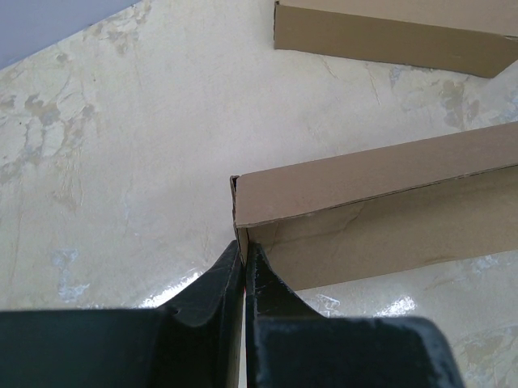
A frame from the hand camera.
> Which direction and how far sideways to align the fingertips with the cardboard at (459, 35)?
0.208m right.
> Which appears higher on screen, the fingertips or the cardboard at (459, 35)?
The cardboard at (459, 35).
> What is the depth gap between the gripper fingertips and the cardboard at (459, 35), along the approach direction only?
0.250m.
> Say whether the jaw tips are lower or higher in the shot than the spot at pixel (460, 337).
Higher.
